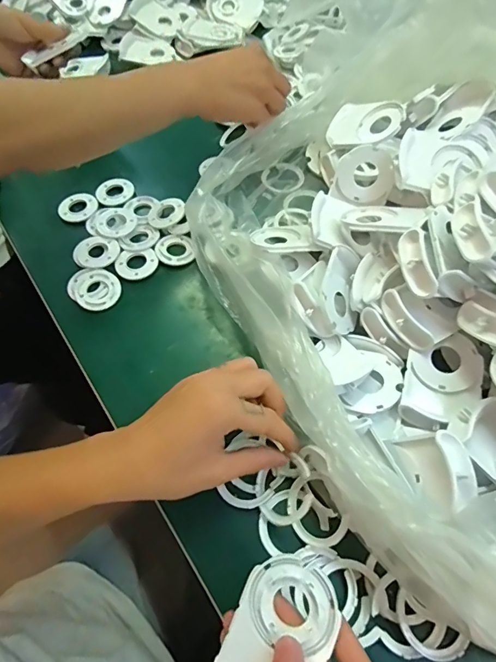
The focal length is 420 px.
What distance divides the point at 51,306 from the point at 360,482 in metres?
0.338

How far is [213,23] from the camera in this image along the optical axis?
0.705 metres

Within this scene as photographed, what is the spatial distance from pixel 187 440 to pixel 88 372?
0.557 feet

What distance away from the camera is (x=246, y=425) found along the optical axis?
11.16 inches

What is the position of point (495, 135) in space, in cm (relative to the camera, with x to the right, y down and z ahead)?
(25.1, -19.9, 43.1)

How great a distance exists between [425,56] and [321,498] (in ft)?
1.564

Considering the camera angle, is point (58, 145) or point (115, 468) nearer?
point (115, 468)

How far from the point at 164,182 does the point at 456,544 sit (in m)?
0.513

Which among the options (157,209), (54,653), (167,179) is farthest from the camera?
(167,179)

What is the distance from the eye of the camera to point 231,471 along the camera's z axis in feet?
0.953

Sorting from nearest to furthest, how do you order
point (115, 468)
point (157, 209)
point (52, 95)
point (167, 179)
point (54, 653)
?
point (115, 468) → point (52, 95) → point (54, 653) → point (157, 209) → point (167, 179)

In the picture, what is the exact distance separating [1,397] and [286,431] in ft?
3.430

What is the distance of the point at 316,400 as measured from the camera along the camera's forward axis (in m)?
0.296

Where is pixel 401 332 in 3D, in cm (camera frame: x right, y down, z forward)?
(12.8, 0.2, 35.3)

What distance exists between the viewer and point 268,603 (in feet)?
0.821

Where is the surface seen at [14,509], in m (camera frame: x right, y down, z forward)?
(-0.155, 0.118, 0.281)

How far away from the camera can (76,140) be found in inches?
13.97

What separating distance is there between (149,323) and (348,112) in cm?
33.0

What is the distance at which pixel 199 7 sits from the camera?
29.35 inches

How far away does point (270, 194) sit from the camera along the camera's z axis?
19.88 inches

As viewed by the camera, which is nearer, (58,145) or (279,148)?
(58,145)

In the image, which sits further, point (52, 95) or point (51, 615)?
point (51, 615)

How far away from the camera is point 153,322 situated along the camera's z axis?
1.375 ft
